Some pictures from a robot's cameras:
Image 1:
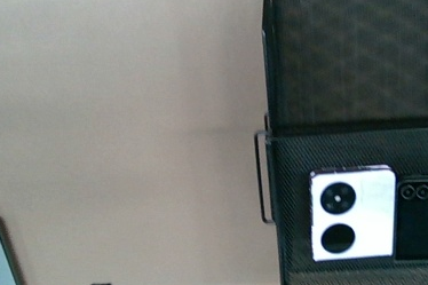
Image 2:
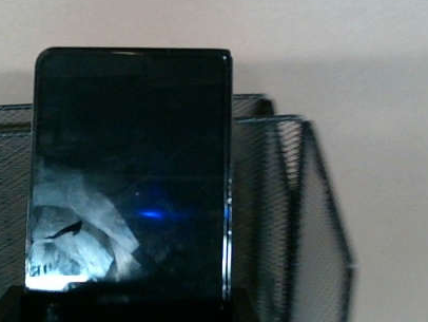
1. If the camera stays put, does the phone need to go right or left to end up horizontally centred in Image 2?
right
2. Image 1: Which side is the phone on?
right
